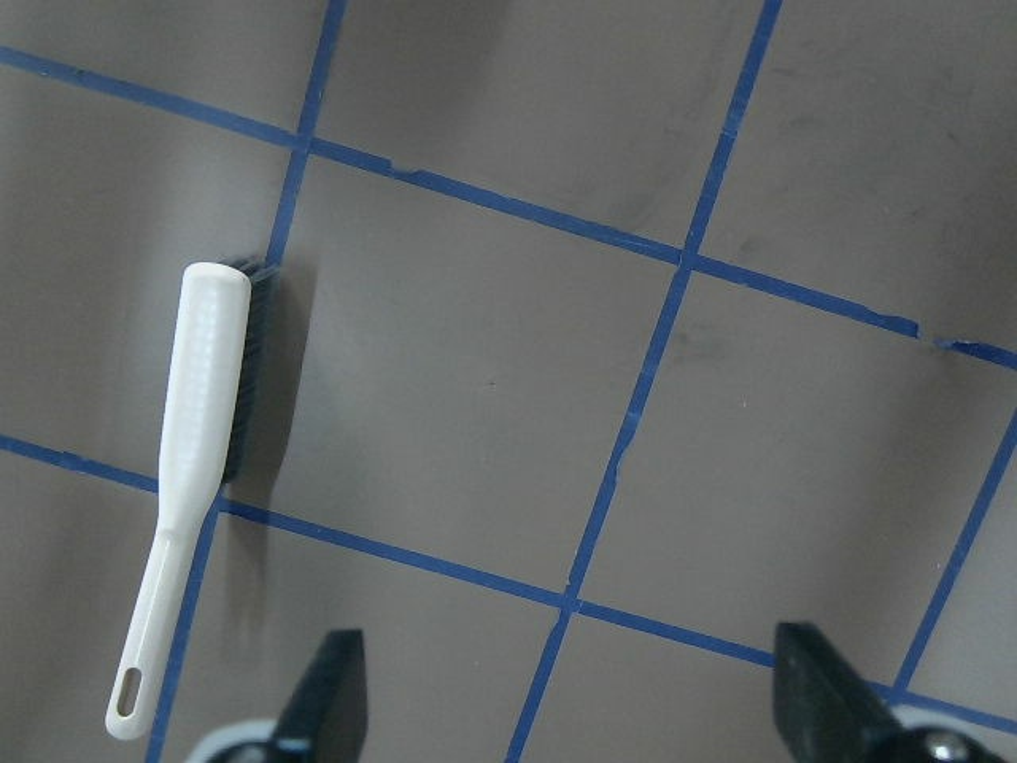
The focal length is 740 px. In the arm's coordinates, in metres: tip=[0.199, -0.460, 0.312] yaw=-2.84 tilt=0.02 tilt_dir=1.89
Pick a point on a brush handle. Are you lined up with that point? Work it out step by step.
Brush handle: at (207, 361)
Where the gripper would land: (534, 412)
Error right in the picture ≈ -0.184 m
Error up in the picture ≈ 0.042 m
Picture right, in the arm's axes = (cos(yaw), sin(yaw)) = (cos(-2.84), sin(-2.84)) = (-0.955, -0.297)
Picture up, in the arm's axes = (-sin(yaw), cos(yaw)) = (0.297, -0.955)
Move = error right × picture right + error up × picture up = -0.184 × (-0.955, -0.297) + 0.042 × (0.297, -0.955) = (0.188, 0.015) m
New position = tip + move = (0.199, -0.460) + (0.188, 0.015) = (0.387, -0.445) m
Distance to move = √(0.188² + 0.015²) = 0.189 m
Lined up (within 0.02 m)? 0.189 ≥ 0.02, so no
